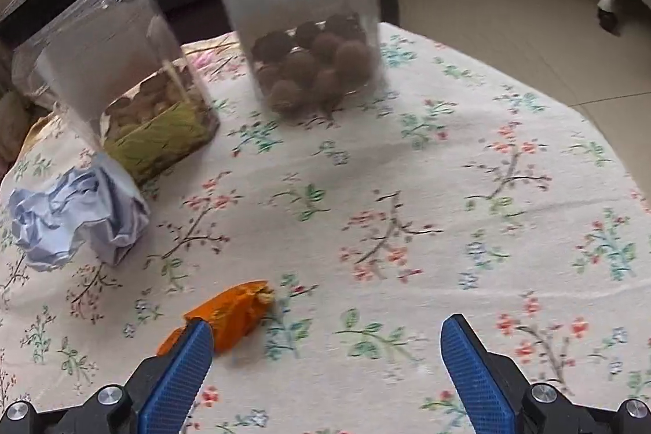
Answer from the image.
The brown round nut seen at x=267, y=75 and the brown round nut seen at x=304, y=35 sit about 40 millimeters from each other.
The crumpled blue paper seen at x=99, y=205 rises 72 millimeters from the table.
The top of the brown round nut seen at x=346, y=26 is 62 millimeters above the table.
